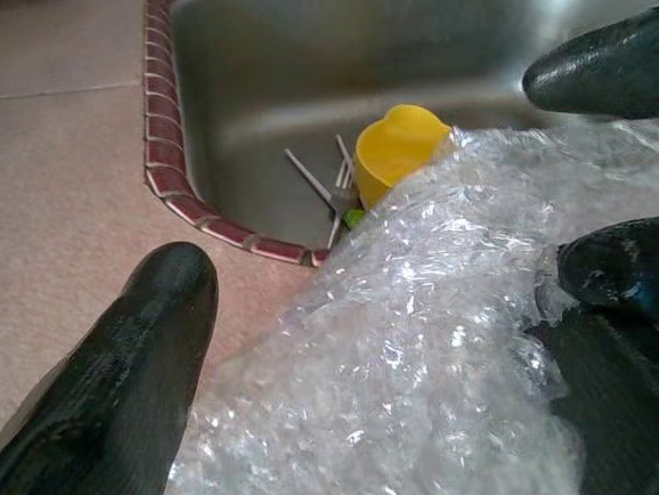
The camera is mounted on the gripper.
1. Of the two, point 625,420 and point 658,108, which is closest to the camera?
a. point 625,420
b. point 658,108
a
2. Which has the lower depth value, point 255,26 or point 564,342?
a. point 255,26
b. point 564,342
b
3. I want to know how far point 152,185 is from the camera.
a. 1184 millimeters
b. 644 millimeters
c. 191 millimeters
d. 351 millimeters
c
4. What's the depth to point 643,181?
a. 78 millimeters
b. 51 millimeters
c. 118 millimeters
c
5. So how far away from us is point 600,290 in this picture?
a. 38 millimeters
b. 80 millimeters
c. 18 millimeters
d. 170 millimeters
b
